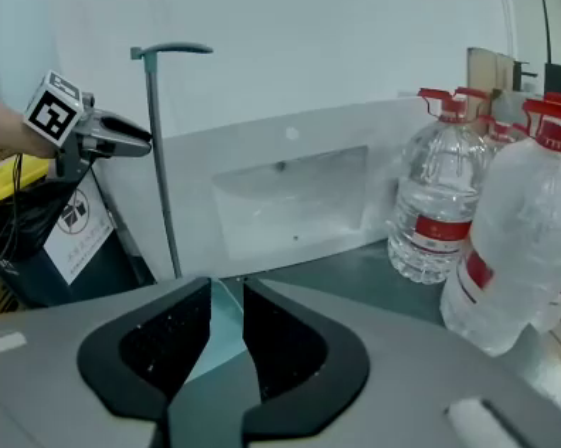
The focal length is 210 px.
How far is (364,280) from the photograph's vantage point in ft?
2.294

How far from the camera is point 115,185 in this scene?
434 mm

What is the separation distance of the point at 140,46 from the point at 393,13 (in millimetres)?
898

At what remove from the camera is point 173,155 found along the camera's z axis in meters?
0.437

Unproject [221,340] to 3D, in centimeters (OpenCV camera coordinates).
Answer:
(-14.5, 32.6, 55.6)

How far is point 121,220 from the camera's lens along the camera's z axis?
1.769 ft

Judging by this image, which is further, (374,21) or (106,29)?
(374,21)

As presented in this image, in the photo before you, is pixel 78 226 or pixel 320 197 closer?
pixel 78 226

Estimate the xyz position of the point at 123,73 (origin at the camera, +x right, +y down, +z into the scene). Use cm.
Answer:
(-45.9, -44.6, 42.2)

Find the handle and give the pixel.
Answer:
(159, 146)

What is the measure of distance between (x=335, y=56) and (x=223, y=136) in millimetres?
498

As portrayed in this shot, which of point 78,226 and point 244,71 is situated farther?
point 244,71

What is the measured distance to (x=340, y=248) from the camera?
2.594 ft

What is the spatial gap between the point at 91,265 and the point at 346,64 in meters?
1.002

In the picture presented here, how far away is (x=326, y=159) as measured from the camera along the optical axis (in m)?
0.593

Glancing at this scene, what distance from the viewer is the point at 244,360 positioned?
0.517 meters

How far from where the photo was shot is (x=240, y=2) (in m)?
0.410

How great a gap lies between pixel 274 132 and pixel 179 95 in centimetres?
34.1
